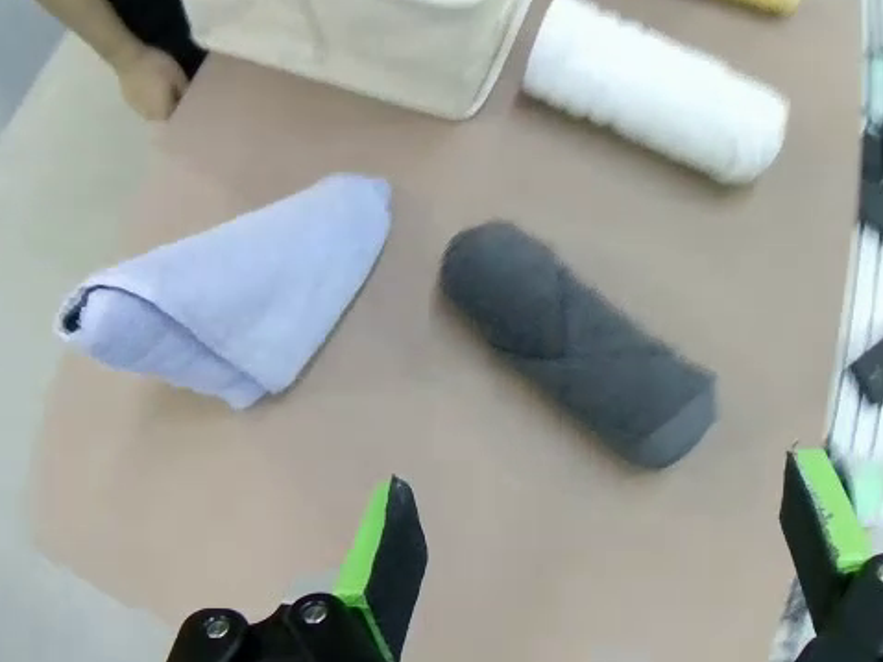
1. Is the dark grey roll near (619, 380) less than 3 centimetres wide? Yes or no?
No
2. For moving the dark grey roll near (619, 380) to the white roll near (673, 98), state the direction in the image: up or down.
Up
3. Left or right: in which direction does the dark grey roll near (619, 380) need to move to be horizontally centred, with the camera kept still?
Left
